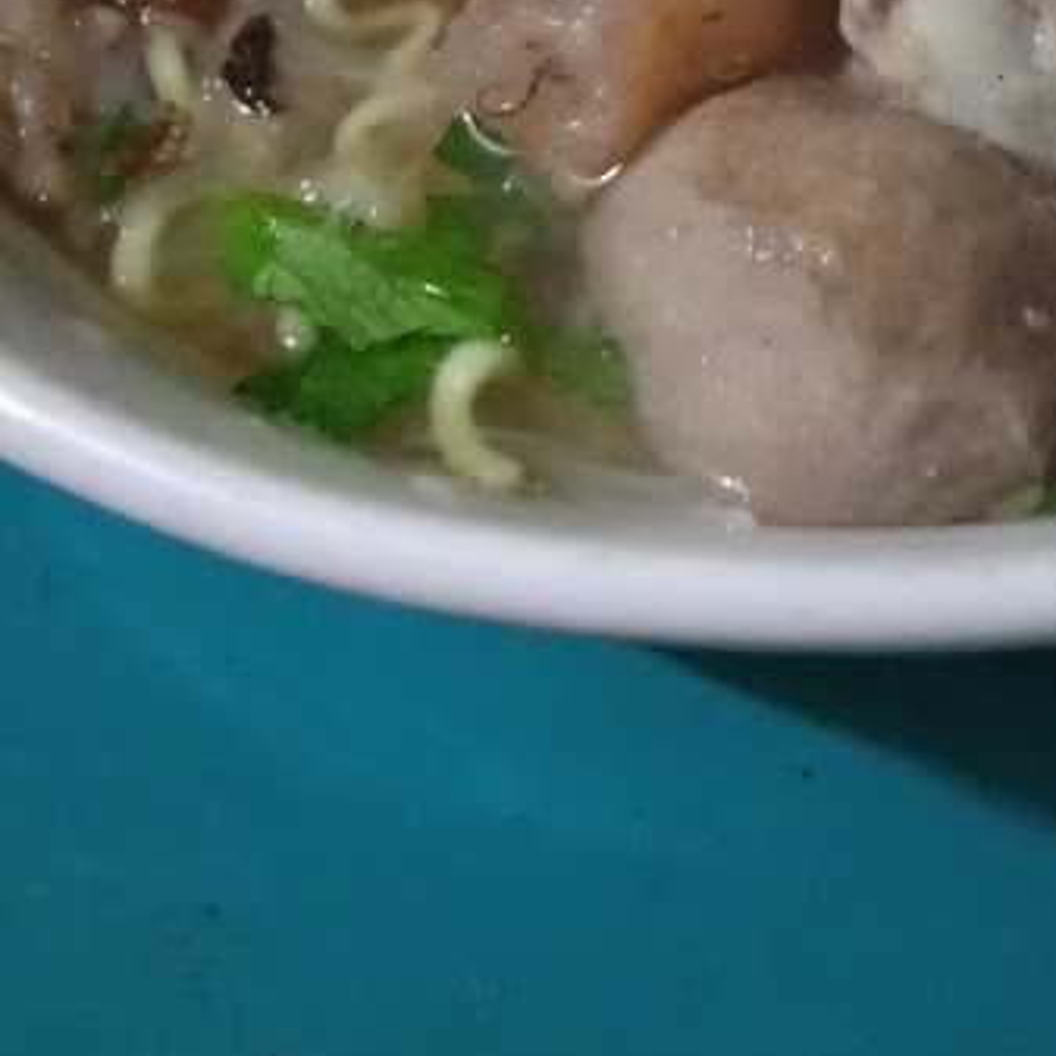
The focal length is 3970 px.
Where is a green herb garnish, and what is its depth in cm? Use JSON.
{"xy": [390, 308], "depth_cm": 34.0}
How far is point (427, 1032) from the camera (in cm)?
31.1
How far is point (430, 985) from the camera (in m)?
0.313
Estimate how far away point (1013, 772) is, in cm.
32.5
